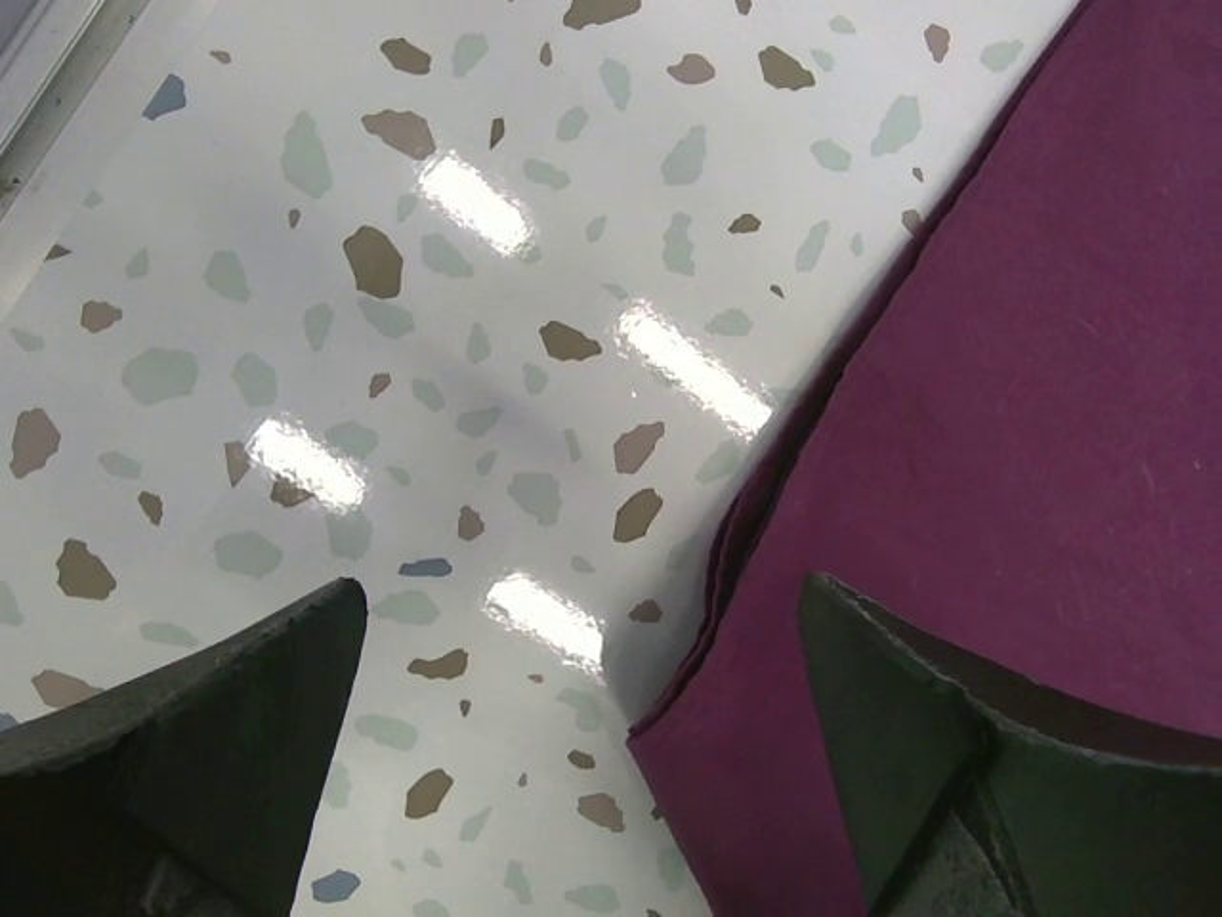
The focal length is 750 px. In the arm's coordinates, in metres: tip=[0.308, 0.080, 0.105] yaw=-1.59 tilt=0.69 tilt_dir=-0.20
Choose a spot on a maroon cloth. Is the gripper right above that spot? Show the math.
Maroon cloth: pixel (1003, 476)
Going straight down, the gripper lands at: (550, 492)
Offset right in the picture ≈ 0.161 m
Offset up in the picture ≈ 0.002 m
Picture right, in the arm's axes = (cos(yaw), sin(yaw)) = (cos(-1.59), sin(-1.59)) = (-0.019, -1.000)
Picture up, in the arm's axes = (-sin(yaw), cos(yaw)) = (1.000, -0.019)
Move = offset right × picture right + offset up × picture up = 0.161 × (-0.019, -1.000) + 0.002 × (1.000, -0.019) = (-0.001, -0.161) m
New position = tip + move = (0.308, 0.080) + (-0.001, -0.161) = (0.307, -0.081) m
Distance to move = √((-0.001)² + (-0.161)²) = 0.161 m
Lined up (within 0.02 m)? 0.161 ≥ 0.02, so no
